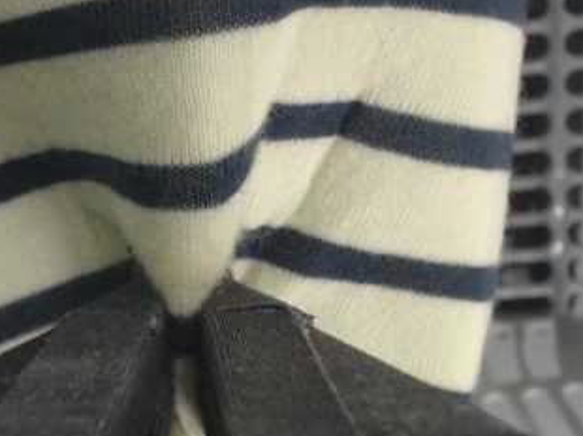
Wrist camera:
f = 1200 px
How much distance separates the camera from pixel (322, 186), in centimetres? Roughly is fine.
17 centimetres, roughly.
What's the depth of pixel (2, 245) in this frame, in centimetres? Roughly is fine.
Its depth is about 17 centimetres.
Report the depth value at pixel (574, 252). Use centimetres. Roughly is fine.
44 centimetres, roughly.
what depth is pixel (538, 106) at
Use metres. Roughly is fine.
Looks like 0.43 metres.
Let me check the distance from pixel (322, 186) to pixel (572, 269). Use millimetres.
approx 303 millimetres
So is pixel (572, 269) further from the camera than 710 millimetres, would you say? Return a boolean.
false
